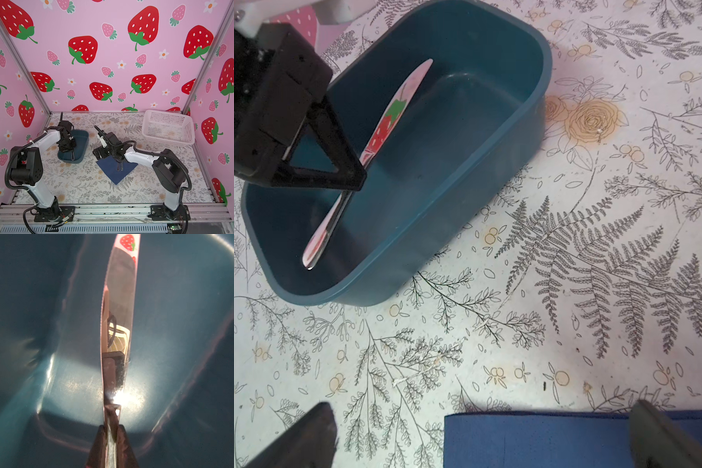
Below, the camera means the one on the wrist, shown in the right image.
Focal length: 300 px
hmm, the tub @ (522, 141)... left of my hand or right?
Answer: Right, as far as I can tell.
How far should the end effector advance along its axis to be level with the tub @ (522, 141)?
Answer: Roughly 6.3in.
